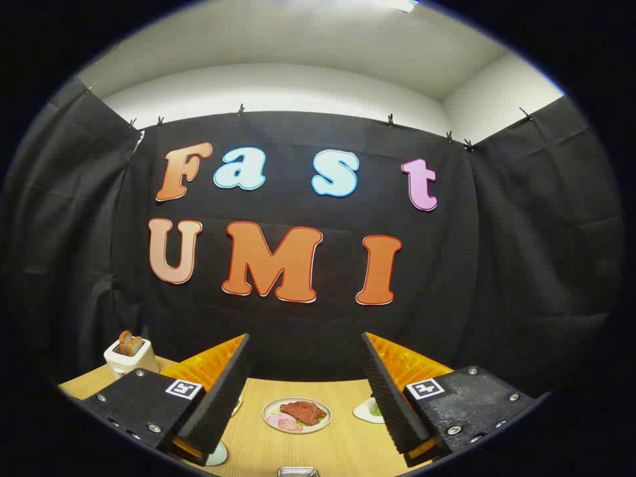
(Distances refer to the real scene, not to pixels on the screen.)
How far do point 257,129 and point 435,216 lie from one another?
3.022 feet

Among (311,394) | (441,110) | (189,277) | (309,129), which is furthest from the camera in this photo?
(441,110)

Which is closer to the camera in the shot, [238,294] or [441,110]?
[238,294]

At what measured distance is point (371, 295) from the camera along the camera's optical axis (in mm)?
804

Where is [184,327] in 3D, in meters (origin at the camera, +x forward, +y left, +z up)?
(0.735, 0.576, -0.438)

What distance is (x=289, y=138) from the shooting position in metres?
0.856

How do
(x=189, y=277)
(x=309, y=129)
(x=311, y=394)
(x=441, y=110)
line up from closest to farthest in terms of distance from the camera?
(x=311, y=394)
(x=189, y=277)
(x=309, y=129)
(x=441, y=110)

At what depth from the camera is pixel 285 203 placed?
0.814 m

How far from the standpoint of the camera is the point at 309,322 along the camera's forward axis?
77.2 cm

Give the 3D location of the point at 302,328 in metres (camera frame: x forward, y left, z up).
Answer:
(0.767, 0.058, -0.398)

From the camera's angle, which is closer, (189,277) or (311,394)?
(311,394)

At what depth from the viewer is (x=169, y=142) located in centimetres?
82.3

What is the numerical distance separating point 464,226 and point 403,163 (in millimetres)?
450

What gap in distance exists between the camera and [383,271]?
81.8 cm

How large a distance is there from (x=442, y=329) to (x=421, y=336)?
0.120m

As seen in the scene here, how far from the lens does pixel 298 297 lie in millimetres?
777

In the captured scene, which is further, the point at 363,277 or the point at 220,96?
the point at 220,96

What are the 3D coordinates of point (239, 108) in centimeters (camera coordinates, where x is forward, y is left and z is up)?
(94.8, 42.5, 83.8)

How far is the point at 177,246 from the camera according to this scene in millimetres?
772

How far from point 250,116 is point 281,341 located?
117.5 centimetres

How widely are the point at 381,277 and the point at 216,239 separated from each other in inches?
26.43

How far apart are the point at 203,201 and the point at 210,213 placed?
7.3cm

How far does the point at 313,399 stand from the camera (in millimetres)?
527
